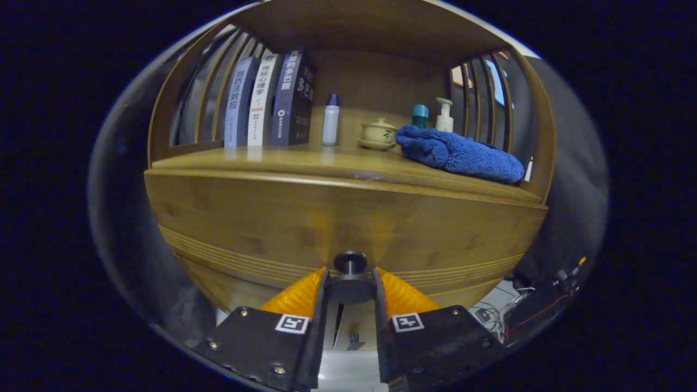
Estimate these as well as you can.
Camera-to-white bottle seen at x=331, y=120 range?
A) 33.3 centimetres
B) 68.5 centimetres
A) 33.3 centimetres
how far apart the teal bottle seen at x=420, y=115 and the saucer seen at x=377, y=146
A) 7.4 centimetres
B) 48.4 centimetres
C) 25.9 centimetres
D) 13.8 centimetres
D) 13.8 centimetres
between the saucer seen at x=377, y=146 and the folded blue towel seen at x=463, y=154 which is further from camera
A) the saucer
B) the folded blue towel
A) the saucer
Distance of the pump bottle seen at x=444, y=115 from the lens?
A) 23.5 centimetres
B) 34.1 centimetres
B) 34.1 centimetres
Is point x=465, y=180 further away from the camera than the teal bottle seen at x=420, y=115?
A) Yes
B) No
B) No
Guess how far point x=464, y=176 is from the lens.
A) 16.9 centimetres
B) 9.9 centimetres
A) 16.9 centimetres
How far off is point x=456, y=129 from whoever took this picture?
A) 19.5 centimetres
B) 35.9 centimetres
B) 35.9 centimetres
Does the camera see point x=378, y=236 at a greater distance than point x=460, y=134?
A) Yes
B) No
B) No
